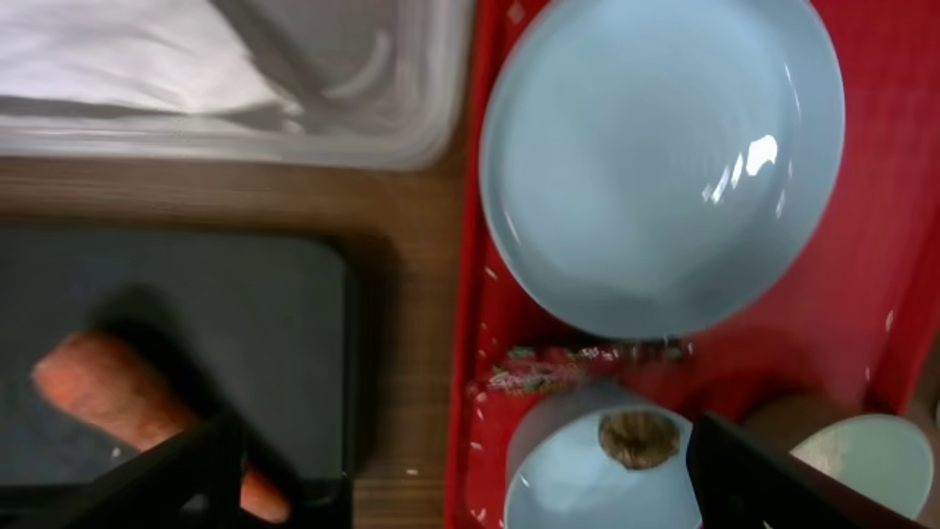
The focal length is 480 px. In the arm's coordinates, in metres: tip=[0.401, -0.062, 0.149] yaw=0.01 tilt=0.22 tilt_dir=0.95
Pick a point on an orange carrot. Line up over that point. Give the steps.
Orange carrot: pixel (96, 381)
Spot straight below the gripper: (428, 246)
Error right in the image ≈ -0.150 m
Error up in the image ≈ -0.050 m
Image right, in the arm's axes = (cos(yaw), sin(yaw)) = (cos(0.01), sin(0.01)) = (1.000, 0.010)
Image up, in the arm's axes = (-sin(yaw), cos(yaw)) = (-0.010, 1.000)
Move = error right × image right + error up × image up = -0.150 × (1.000, 0.010) + (-0.050) × (-0.010, 1.000) = (-0.149, -0.052) m
New position = tip + move = (0.401, -0.062) + (-0.149, -0.052) = (0.252, -0.114) m
Distance to move = √((-0.149)² + (-0.052)²) = 0.158 m
Already lined up (within 0.02 m)? 0.158 ≥ 0.02, so no
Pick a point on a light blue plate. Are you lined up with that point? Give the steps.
Light blue plate: pixel (664, 132)
Spot straight below the gripper: (428, 246)
Error right in the image ≈ 0.121 m
Error up in the image ≈ 0.059 m
Image right, in the arm's axes = (cos(yaw), sin(yaw)) = (cos(0.01), sin(0.01)) = (1.000, 0.010)
Image up, in the arm's axes = (-sin(yaw), cos(yaw)) = (-0.010, 1.000)
Move = error right × image right + error up × image up = 0.121 × (1.000, 0.010) + 0.059 × (-0.010, 1.000) = (0.120, 0.060) m
New position = tip + move = (0.401, -0.062) + (0.120, 0.060) = (0.521, -0.002) m
Distance to move = √(0.120² + 0.060²) = 0.134 m
Lined up (within 0.02 m)? 0.134 ≥ 0.02, so no
